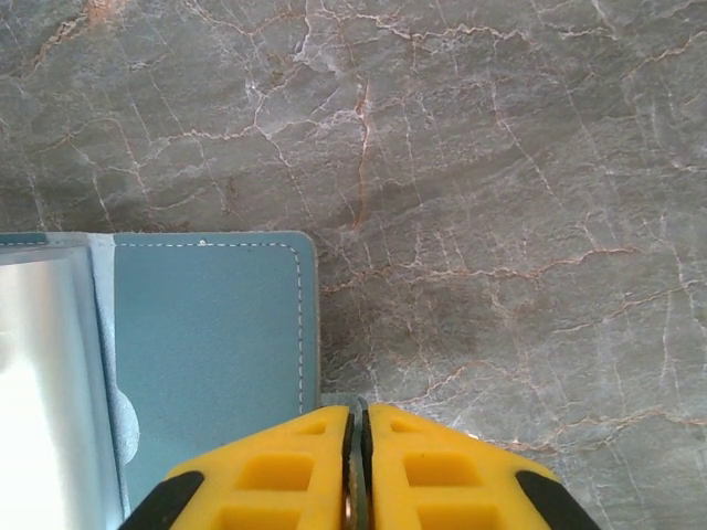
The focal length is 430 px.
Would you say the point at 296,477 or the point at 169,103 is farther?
the point at 169,103

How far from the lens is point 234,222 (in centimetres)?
13.3

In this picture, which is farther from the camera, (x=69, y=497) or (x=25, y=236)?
(x=25, y=236)

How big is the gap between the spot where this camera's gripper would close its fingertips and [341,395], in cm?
4.3

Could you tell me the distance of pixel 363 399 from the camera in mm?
135

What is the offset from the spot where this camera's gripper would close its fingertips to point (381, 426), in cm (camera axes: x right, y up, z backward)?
(0.4, 0.5, 1.5)

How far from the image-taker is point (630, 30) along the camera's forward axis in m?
0.120

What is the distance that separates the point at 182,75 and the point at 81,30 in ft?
0.115

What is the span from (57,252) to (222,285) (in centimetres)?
4.5

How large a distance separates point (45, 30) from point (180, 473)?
0.469 feet

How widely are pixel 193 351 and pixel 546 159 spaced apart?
0.370 ft

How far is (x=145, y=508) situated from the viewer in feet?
0.180

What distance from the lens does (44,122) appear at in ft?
0.444

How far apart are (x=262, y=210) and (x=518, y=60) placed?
87mm

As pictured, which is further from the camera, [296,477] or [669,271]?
[669,271]

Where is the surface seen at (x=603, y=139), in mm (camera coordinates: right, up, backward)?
(71, 35, -123)

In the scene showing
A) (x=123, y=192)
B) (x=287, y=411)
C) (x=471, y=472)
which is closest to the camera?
(x=471, y=472)

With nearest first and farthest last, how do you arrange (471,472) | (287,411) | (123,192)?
(471,472), (287,411), (123,192)

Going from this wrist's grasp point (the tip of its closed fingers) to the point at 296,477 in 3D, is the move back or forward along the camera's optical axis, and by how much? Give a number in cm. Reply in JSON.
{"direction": "back", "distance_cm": 2.4}

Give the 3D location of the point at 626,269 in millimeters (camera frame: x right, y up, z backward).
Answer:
(79, -3, -126)

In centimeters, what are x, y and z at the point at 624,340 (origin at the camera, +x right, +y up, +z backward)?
(8.0, -2.4, -12.8)

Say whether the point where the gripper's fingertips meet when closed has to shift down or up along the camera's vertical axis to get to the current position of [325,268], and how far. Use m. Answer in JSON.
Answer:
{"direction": "up", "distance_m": 0.033}

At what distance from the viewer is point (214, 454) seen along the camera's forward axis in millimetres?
69

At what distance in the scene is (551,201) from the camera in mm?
126

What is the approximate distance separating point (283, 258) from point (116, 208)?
0.063m

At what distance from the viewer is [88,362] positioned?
117 millimetres

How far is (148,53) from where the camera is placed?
0.131 metres
